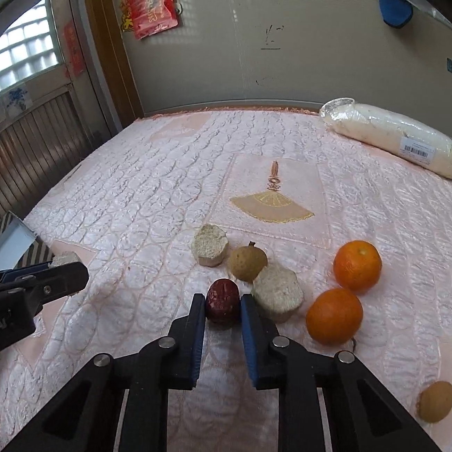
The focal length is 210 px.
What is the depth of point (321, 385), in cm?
6.2
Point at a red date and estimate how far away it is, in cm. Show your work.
Position in the image: (223, 301)
Edges: (222, 278), (222, 326)
Size in pixels = 326 − 278 = 48 px
True size ≈ 2.8 cm
Depth = focal length × true size ÷ size in pixels = 210 × 2.8 ÷ 48 = 12.2 cm
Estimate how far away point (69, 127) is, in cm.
43.5
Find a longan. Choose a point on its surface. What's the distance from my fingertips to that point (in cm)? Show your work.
Where the fingertips would meet: at (219, 305), depth ≈ 12.9 cm
Longan: at (247, 262), depth ≈ 13.0 cm
Forward = object depth − fingertip depth = 13.0 − 12.9 = 0.1 cm
Right of the fingertips ≈ 1.7 cm
Down from the fingertips ≈ -2.7 cm
Total distance = √(forward² + right² + down²) = √(0.1² + 1.7² + (-2.7)²) = 3.2 cm
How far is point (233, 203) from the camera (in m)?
0.196
